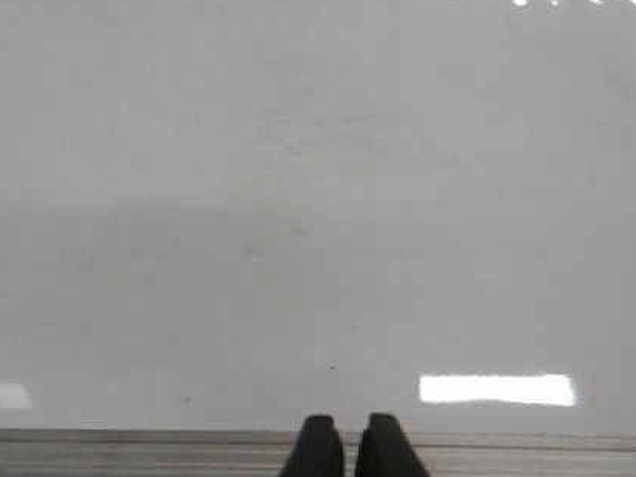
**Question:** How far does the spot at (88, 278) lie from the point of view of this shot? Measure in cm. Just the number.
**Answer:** 18.5

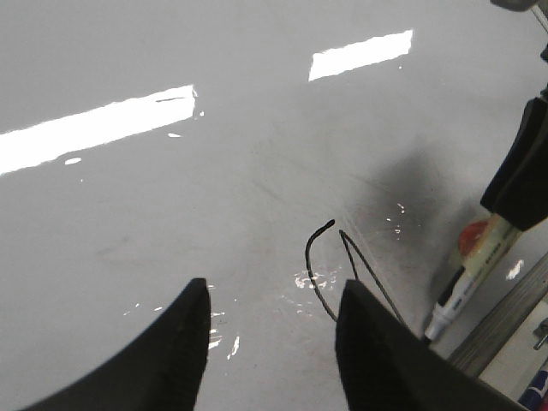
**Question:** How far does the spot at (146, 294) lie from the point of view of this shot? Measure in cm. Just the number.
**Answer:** 20.6

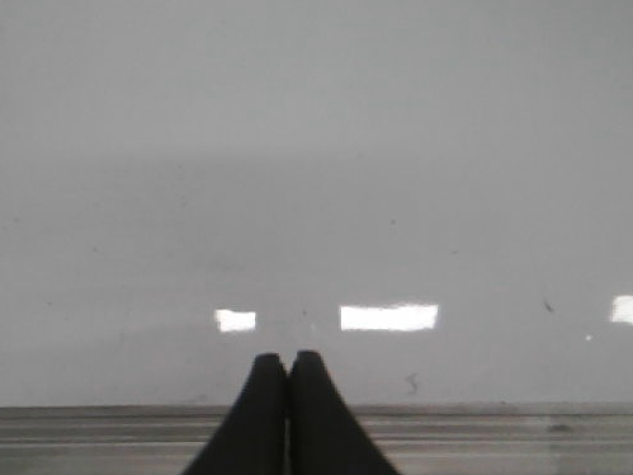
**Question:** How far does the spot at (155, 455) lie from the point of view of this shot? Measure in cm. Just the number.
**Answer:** 15.7

